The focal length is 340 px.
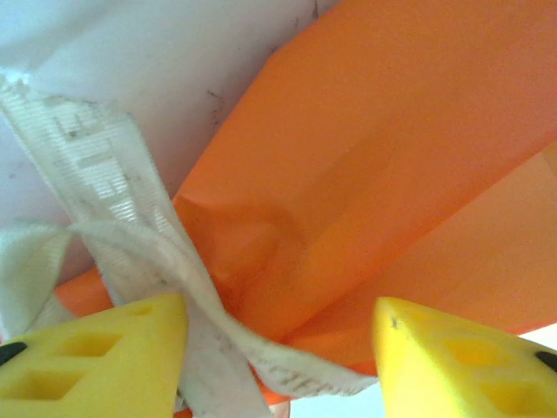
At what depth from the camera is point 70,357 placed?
0.200 ft

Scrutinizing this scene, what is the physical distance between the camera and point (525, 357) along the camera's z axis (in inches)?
2.45

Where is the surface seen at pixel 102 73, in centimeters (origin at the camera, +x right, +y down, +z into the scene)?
(-4.3, -3.3, 8.3)

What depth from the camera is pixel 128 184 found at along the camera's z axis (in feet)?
0.266

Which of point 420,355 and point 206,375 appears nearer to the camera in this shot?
point 420,355

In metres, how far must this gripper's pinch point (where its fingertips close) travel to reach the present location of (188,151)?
0.064

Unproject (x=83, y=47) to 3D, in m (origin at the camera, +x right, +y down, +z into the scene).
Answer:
(-0.044, -0.036, 0.076)

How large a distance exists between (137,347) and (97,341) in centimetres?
1.4

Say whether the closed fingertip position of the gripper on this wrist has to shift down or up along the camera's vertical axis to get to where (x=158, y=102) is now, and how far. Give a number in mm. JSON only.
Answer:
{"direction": "up", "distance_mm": 60}

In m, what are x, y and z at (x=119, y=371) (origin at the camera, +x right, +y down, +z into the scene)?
(-0.028, 0.029, 0.059)

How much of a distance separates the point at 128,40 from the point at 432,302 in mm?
115

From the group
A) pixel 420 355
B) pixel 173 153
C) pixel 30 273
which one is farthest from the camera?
pixel 173 153

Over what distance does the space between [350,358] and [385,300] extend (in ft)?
0.090

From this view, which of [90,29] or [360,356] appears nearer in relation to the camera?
[90,29]

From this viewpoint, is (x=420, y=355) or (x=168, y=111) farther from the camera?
(x=168, y=111)

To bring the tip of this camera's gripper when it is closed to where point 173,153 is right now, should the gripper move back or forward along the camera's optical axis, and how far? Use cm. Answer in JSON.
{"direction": "forward", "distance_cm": 2.2}

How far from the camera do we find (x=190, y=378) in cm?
9.9

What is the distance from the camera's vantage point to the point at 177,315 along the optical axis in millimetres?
89

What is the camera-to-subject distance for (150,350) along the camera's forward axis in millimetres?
71

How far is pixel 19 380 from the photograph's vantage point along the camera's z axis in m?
0.056

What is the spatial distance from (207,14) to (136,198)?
0.160 ft

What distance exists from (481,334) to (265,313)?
51 millimetres

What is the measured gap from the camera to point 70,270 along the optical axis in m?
0.137

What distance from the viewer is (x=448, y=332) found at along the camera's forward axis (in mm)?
71

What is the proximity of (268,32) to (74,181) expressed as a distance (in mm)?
65

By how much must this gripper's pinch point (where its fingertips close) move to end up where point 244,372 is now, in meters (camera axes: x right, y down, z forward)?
(-0.010, 0.018, 0.003)

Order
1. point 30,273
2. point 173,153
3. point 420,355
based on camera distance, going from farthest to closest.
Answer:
point 173,153 → point 30,273 → point 420,355
